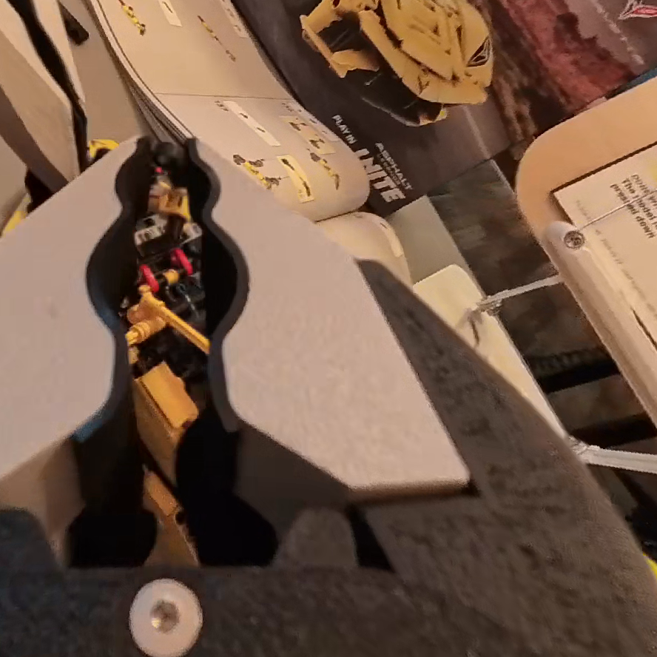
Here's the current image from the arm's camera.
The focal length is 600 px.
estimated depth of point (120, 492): 23.6 cm.
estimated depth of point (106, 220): 9.6 cm.
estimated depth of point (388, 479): 7.2 cm.
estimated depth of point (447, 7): 46.8 cm.
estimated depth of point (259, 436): 7.3 cm.
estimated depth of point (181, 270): 28.3 cm.
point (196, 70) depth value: 41.5 cm.
